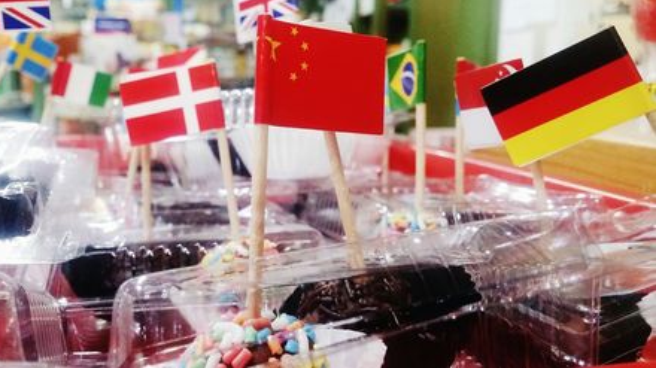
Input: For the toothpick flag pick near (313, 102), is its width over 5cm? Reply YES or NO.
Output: NO
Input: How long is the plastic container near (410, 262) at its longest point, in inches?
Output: 4.2
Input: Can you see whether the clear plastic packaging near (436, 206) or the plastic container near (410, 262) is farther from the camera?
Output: clear plastic packaging
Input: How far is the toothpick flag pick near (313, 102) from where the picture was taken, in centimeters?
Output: 26.1
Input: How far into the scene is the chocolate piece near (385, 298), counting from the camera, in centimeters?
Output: 24.4
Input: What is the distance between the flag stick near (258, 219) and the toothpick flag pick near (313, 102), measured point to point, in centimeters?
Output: 3.2
